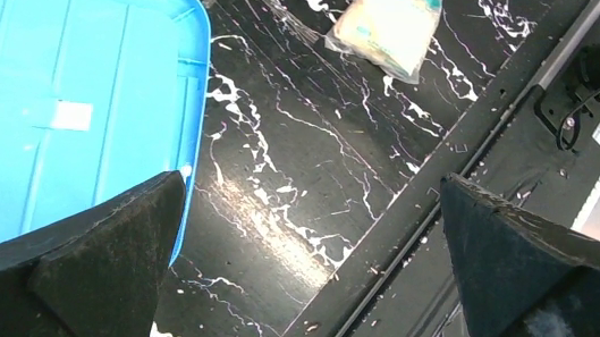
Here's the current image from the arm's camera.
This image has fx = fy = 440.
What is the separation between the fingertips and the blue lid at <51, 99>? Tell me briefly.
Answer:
253 mm, roughly.
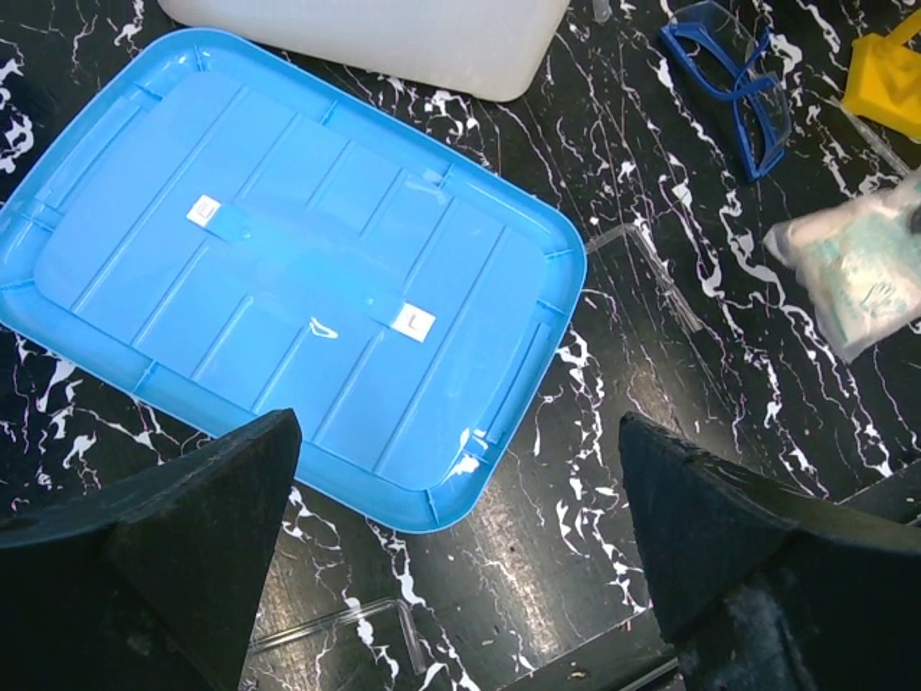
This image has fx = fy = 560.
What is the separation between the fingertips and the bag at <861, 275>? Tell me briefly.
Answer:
302 mm, roughly.
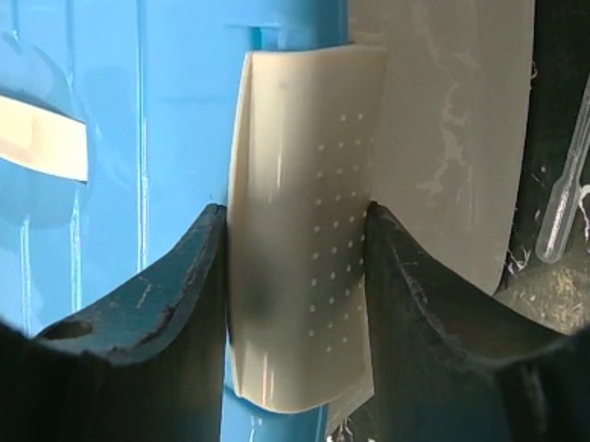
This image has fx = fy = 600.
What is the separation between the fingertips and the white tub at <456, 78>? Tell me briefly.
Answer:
91 mm, roughly.
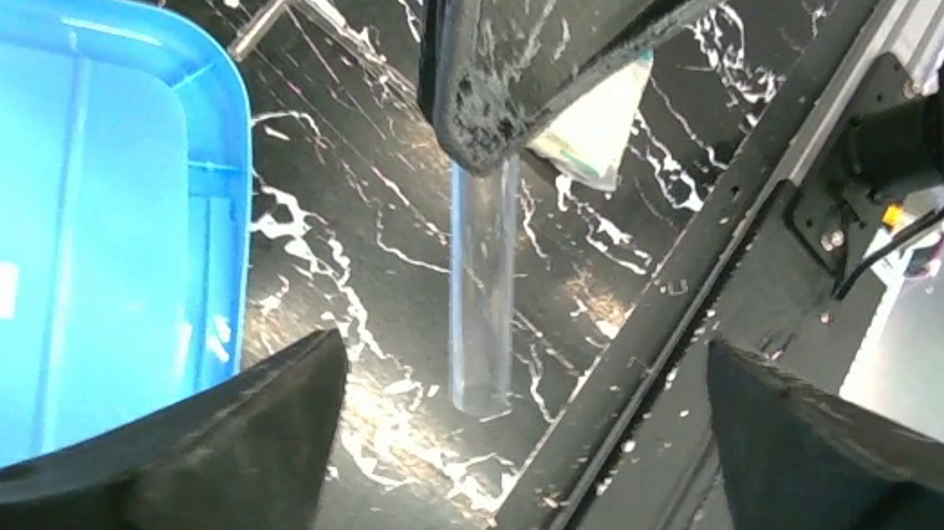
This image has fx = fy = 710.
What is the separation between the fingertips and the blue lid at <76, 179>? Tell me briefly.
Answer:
220 mm, roughly.
